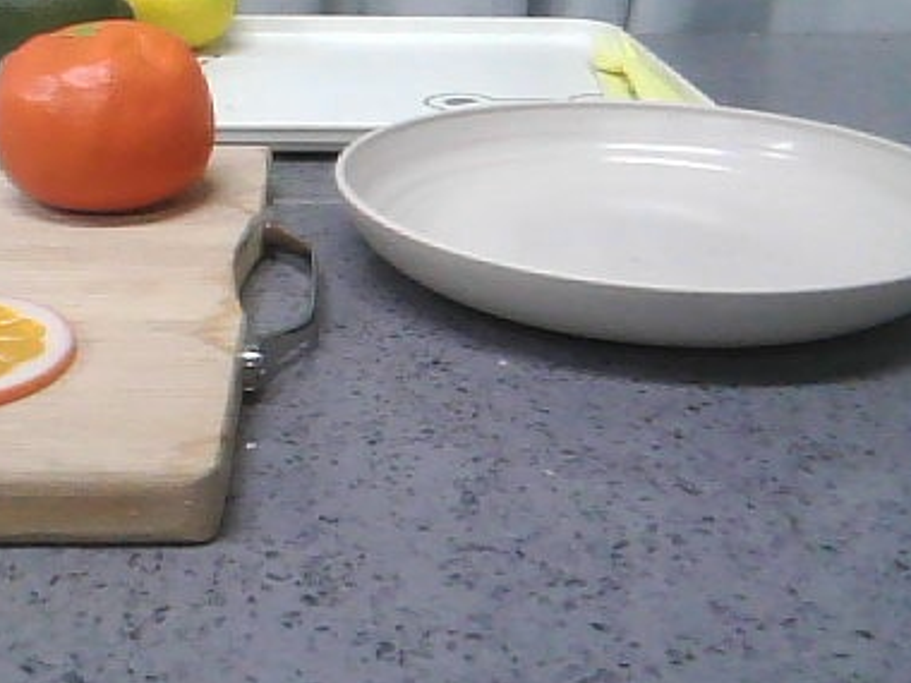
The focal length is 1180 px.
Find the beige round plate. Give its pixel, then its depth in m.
(813, 216), 0.406 m
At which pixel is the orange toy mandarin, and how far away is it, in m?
(92, 113), 0.343 m
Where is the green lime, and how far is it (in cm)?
(3, 1), 57.5 cm
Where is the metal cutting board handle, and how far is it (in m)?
(264, 238), 0.380 m
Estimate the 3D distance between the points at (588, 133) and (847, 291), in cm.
18.5
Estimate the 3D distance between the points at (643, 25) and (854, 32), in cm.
15.5
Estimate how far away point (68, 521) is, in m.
0.232
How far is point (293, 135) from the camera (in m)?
0.483
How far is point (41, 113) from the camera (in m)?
0.346
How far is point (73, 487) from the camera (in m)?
0.230
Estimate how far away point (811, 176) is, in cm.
42.2
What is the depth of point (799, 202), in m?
0.416
